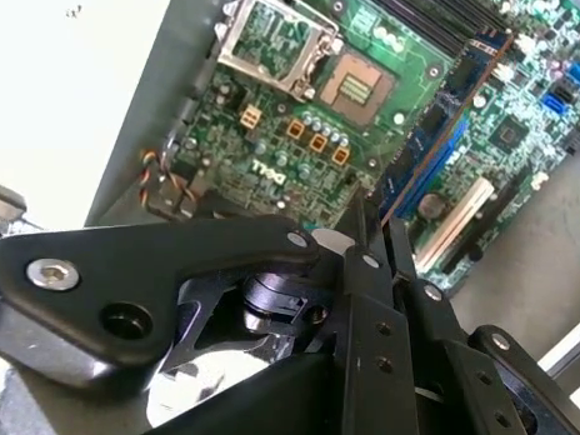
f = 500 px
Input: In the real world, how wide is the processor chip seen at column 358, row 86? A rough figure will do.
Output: Somewhere near 4 cm.
